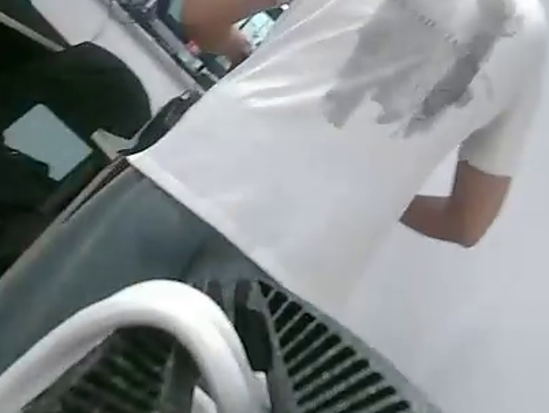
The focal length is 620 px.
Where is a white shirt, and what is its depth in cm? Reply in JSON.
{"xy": [402, 58], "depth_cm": 89.4}
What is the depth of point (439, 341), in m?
1.67
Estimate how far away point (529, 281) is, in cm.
163.6
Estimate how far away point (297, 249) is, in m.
0.91
